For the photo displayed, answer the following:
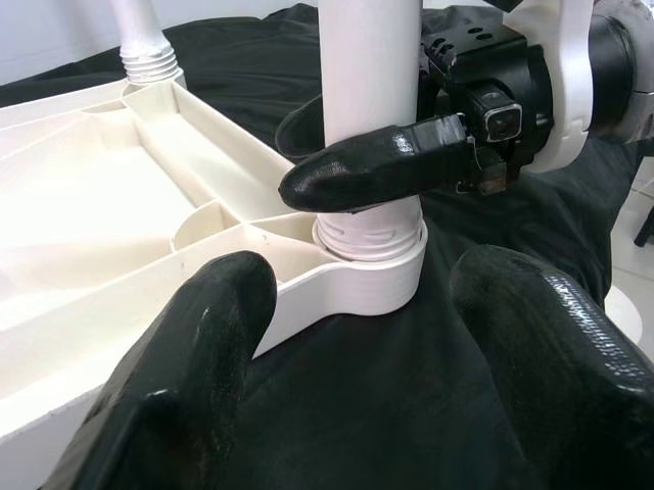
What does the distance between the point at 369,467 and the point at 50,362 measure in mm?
104

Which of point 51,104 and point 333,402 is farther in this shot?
point 51,104

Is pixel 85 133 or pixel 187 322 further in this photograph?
pixel 85 133

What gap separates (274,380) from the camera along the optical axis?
5.58 inches

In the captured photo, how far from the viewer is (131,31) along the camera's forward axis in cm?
26.5

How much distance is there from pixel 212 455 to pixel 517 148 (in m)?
0.118

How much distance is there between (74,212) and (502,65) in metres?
0.203

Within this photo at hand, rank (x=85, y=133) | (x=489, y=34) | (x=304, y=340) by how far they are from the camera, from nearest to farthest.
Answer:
(x=489, y=34) → (x=304, y=340) → (x=85, y=133)

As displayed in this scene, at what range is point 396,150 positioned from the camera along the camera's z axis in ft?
0.366

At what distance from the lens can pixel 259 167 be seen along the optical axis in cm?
21.1

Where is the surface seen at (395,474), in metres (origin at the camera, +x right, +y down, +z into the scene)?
(0.020, 0.066, 0.121)

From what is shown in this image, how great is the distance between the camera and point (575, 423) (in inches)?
2.34

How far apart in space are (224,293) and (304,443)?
75 millimetres

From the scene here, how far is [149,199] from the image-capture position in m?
0.212

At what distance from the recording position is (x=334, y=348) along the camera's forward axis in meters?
0.150

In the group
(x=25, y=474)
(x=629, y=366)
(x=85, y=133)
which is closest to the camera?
(x=629, y=366)

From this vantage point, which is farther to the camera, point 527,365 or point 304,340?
point 304,340

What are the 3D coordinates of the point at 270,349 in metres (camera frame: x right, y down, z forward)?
(-0.020, 0.035, 0.146)

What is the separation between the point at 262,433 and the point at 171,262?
0.062m

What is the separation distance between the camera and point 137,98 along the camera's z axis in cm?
27.1

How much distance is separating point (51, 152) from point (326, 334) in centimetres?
18.7

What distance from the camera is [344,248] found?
137 mm

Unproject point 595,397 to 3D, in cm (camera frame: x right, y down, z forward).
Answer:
(3.7, 2.0, 5.6)
